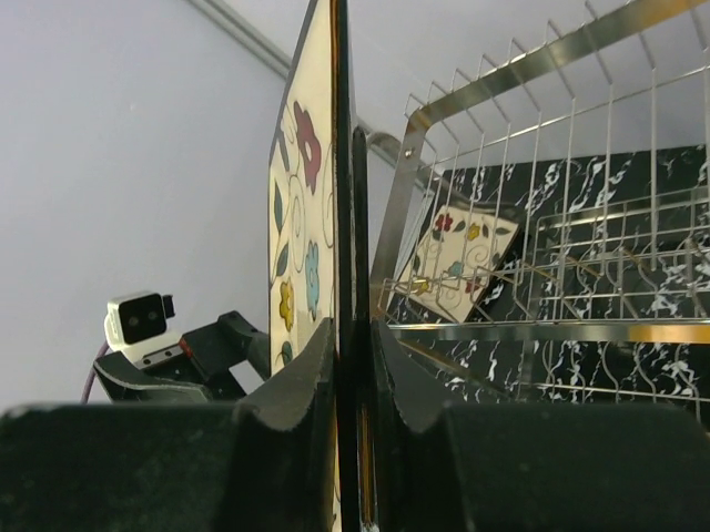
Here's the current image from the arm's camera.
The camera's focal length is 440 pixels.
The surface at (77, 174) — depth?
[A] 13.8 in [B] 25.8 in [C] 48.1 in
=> B
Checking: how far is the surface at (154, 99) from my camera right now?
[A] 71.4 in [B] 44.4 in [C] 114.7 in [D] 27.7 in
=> D
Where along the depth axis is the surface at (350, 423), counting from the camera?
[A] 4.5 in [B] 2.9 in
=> A
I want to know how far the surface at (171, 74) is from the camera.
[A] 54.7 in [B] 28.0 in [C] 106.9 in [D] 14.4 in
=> B
